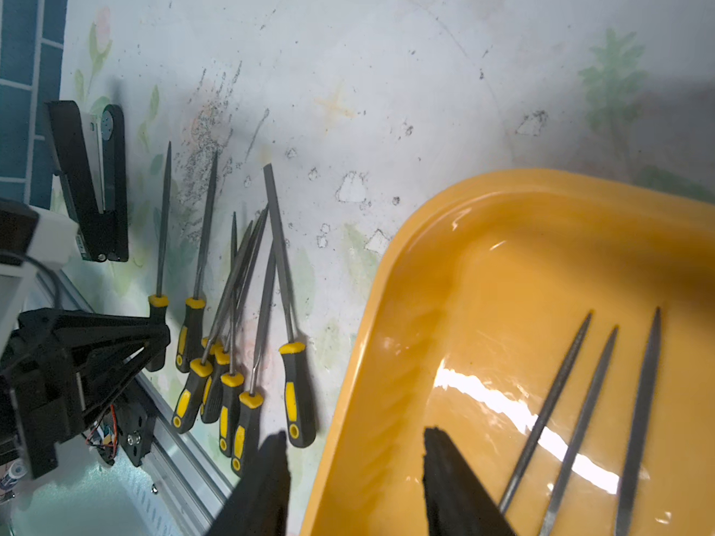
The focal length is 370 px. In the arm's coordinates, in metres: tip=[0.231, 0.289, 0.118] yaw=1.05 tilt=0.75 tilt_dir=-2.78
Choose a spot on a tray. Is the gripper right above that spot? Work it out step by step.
Tray: pixel (531, 248)
Going straight down, the gripper lands at: (472, 348)
Offset right in the image ≈ 0.026 m
Offset up in the image ≈ 0.047 m
Image right, in the arm's axes = (cos(yaw), sin(yaw)) = (cos(1.05), sin(1.05)) = (0.498, 0.867)
Image up, in the arm's axes = (-sin(yaw), cos(yaw)) = (-0.867, 0.498)
Move = offset right · image right + offset up · image up = 0.026 · (0.498, 0.867) + 0.047 · (-0.867, 0.498) = (-0.028, 0.046) m
New position = tip + move = (0.231, 0.289) + (-0.028, 0.046) = (0.203, 0.335) m
Distance to move = √((-0.028)² + 0.046²) = 0.054 m
Lined up (within 0.02 m)? 0.054 ≥ 0.02, so no
